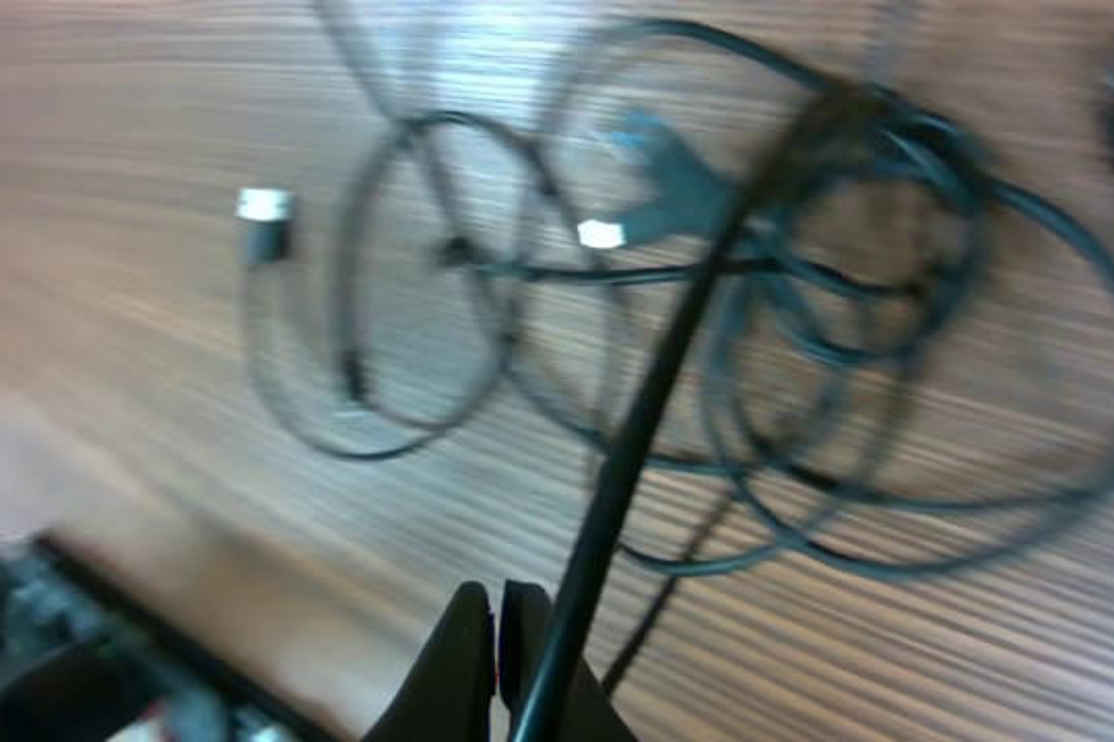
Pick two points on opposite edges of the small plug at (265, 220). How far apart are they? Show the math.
Physical size ≈ 3.1 cm
Edges: (265, 190), (265, 262)
Size in the image = 262 − 190 = 72 px
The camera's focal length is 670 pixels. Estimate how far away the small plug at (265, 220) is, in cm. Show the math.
Distance = focal length × physical size ÷ size in the image = 670 × 3.1 ÷ 72 = 28.8 cm
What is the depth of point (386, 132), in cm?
24.3
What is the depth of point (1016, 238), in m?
0.157
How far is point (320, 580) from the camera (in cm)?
33.5
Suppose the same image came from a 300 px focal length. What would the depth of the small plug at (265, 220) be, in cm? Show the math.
Distance = focal length × physical size ÷ size in the image = 300 × 3.1 ÷ 72 = 12.9 cm
